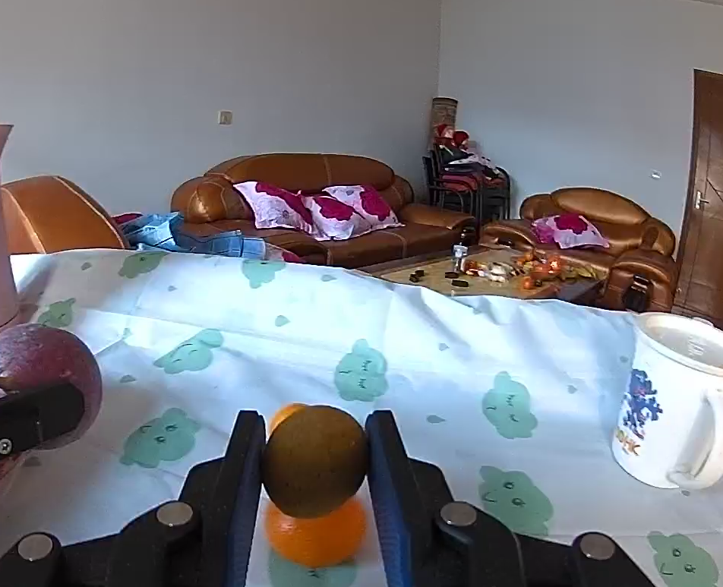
I want to know how far the surface at 664,199 is from the camera.
[a] 333 cm [b] 656 cm
Answer: a
Which of the table at 534,373 and the white printed mug at 677,412 is at the greater distance from the camera?
[a] the white printed mug [b] the table
Answer: b
Which is closer: the small brown-green fruit at 314,460, the surface at 105,444?
[a] the small brown-green fruit at 314,460 [b] the surface at 105,444
Answer: a
Is the surface at 58,24 farther from the camera than the surface at 471,440, or is it the other way around?
[a] the surface at 58,24 [b] the surface at 471,440
Answer: a
